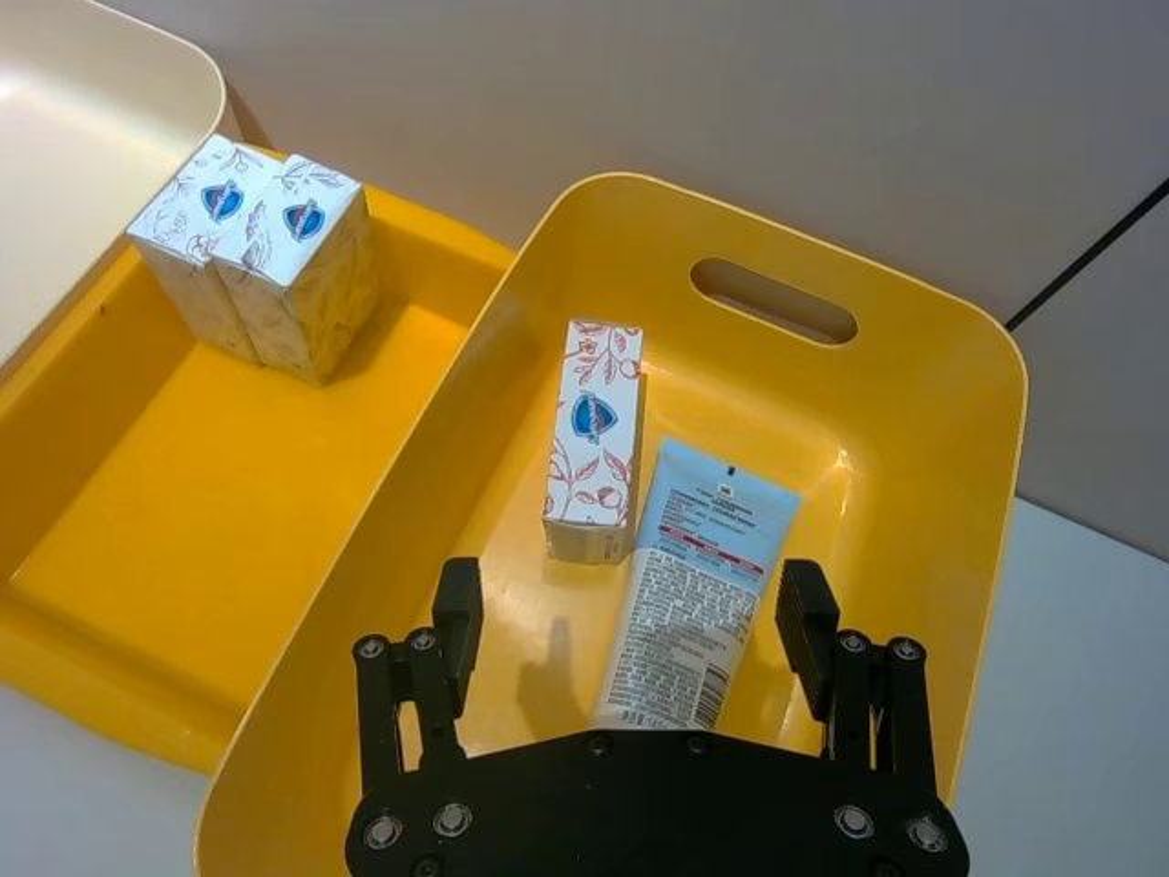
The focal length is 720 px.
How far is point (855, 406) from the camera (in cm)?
36.7
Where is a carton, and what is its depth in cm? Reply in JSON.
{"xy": [594, 439], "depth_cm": 30.7}
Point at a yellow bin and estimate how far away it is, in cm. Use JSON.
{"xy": [950, 475], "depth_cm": 30.3}
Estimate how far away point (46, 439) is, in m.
0.312
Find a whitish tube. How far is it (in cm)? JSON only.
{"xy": [700, 581], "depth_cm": 32.2}
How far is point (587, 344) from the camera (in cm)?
32.3
